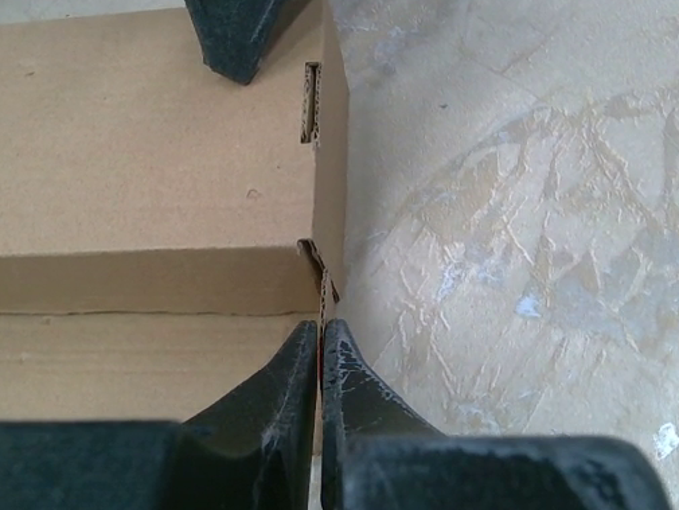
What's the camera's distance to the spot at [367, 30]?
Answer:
0.232 m
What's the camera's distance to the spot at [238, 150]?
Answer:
0.147 m
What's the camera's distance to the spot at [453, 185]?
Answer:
0.194 m
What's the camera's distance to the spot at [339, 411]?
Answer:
0.084 m
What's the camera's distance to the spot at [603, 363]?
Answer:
0.161 m
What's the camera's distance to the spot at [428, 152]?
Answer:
0.201 m
